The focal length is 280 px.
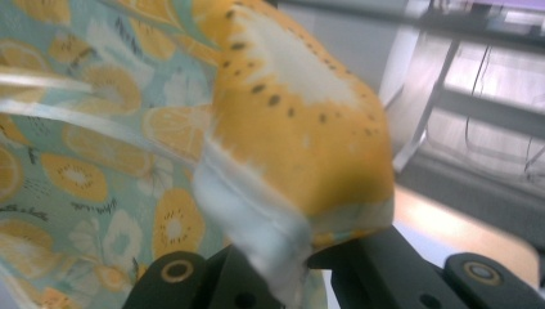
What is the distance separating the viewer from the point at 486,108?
140.0 centimetres

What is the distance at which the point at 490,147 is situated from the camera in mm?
1650

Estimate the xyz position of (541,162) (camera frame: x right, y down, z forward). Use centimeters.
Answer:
(149.9, 4.8, 154.4)

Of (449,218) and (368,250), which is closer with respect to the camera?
(368,250)

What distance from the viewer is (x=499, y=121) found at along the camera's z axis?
138.6cm

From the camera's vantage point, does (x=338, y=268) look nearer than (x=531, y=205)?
Yes

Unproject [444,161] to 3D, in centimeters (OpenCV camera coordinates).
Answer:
(95.1, 4.1, 153.5)

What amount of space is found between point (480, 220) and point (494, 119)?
54.1 centimetres

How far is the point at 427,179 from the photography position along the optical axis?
55.53 inches

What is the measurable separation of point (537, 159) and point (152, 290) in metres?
2.155

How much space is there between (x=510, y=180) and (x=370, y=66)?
3.099ft

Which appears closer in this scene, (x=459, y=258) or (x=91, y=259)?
(x=459, y=258)

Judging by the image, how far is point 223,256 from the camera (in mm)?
68

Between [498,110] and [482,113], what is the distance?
64mm

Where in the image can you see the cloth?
[289, 129]

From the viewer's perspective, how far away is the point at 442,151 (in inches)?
63.19

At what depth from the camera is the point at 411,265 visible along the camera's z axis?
58mm

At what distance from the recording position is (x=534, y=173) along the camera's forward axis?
1484mm
